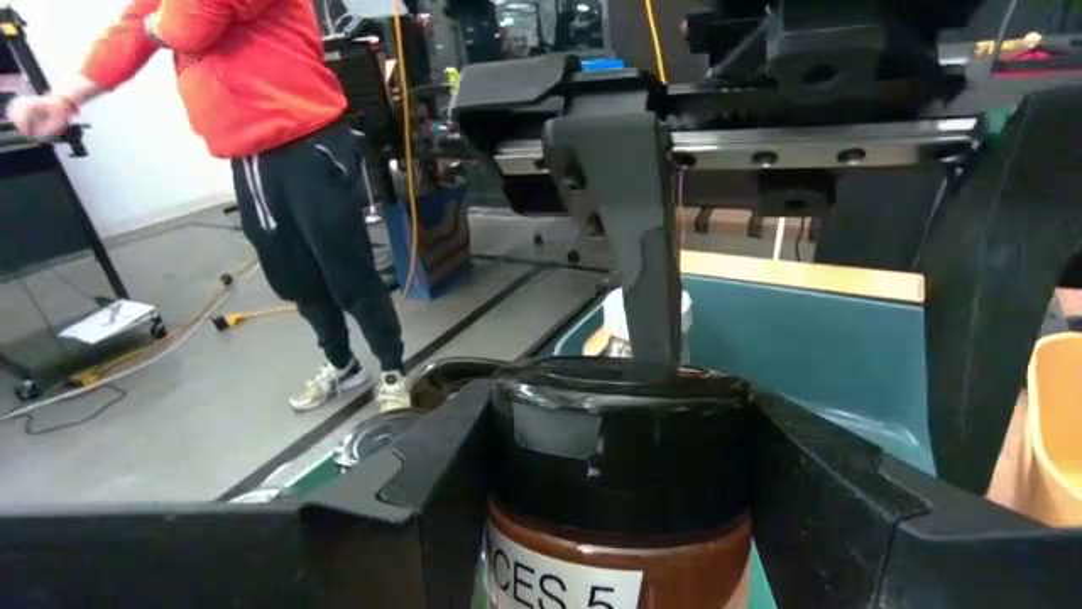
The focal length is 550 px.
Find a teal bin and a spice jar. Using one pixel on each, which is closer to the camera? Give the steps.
Teal bin: pixel (829, 347), depth ≈ 34.3 cm
Spice jar: pixel (621, 496), depth ≈ 7.5 cm
Compare the depths: 7.5 < 34.3
Closer to the camera: spice jar
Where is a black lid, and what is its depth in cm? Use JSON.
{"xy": [621, 447], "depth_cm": 7.5}
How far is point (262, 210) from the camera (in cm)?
148.9
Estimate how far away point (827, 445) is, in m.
0.075
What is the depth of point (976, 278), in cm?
10.7
